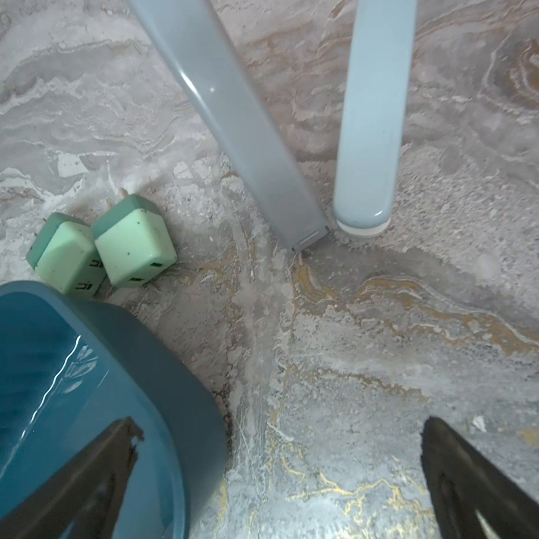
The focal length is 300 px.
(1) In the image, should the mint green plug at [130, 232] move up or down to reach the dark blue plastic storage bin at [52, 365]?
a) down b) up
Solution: a
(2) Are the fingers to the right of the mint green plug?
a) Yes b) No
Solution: a
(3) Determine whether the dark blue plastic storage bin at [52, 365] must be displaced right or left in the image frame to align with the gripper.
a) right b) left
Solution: a
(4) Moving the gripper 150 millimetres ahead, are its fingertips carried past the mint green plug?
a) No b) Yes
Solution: b
